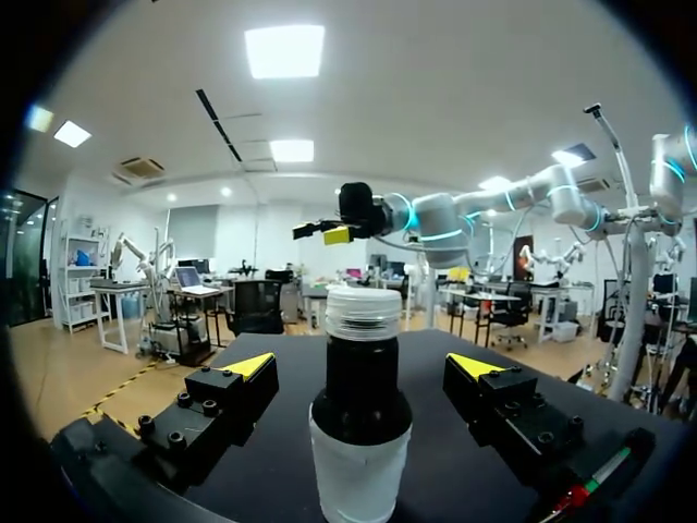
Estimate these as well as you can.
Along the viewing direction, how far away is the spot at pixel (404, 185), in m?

3.031 meters.

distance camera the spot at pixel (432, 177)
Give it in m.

2.812 meters.

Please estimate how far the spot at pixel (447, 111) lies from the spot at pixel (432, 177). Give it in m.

1.343 meters.

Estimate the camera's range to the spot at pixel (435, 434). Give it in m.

0.230 meters.

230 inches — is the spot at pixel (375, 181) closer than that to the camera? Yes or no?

Yes.

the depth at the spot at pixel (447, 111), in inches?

59.1 inches.

